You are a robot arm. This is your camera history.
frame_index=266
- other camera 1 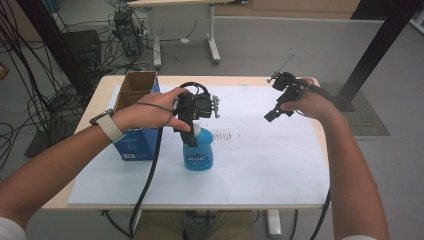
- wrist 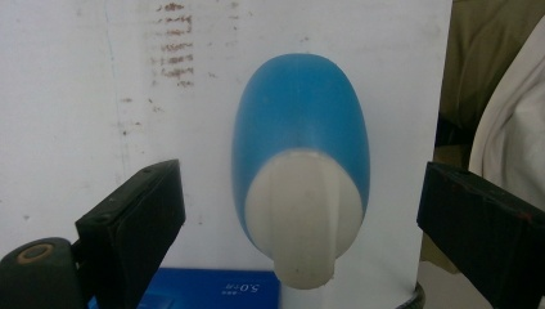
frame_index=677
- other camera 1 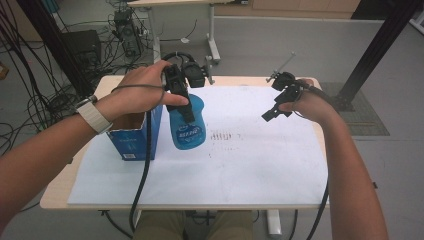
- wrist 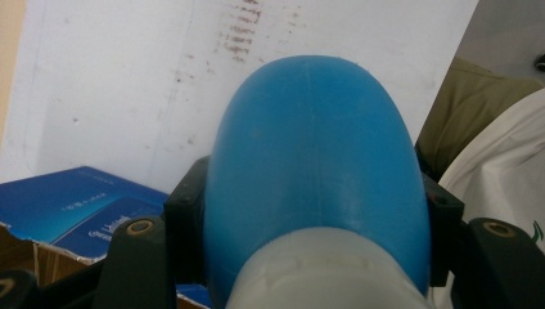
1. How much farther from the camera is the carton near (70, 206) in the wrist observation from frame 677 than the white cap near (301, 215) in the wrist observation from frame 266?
19.4cm
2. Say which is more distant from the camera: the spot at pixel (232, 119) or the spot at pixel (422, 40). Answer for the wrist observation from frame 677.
The spot at pixel (422, 40)
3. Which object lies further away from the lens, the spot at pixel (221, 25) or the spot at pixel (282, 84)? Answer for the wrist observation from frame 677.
The spot at pixel (221, 25)
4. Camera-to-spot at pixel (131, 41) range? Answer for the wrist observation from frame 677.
33.8cm
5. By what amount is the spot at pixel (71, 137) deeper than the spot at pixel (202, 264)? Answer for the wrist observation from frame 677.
28.4cm
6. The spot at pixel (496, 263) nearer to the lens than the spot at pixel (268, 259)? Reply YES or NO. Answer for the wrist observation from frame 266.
YES
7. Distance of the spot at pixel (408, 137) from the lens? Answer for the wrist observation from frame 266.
25.5cm
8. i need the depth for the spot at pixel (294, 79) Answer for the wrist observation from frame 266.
9.9cm
